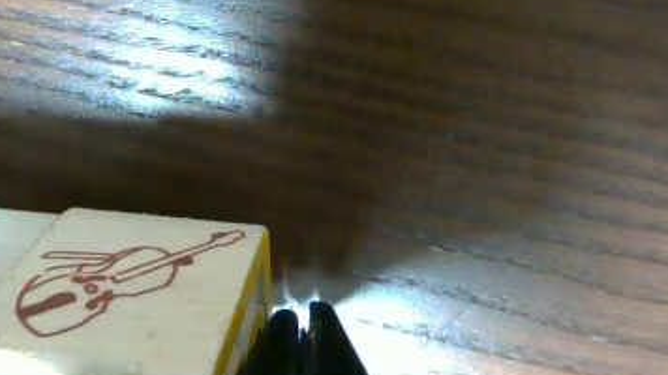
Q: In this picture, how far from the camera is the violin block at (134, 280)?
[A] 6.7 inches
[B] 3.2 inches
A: [B]
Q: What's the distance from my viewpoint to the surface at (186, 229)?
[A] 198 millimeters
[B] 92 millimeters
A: [B]
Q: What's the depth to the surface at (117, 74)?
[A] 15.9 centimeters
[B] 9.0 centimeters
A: [B]
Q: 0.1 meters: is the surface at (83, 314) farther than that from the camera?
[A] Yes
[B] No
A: [B]
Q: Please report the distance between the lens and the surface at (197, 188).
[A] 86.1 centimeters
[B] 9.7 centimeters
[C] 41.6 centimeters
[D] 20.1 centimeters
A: [B]
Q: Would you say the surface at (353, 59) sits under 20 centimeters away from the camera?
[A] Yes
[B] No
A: [A]
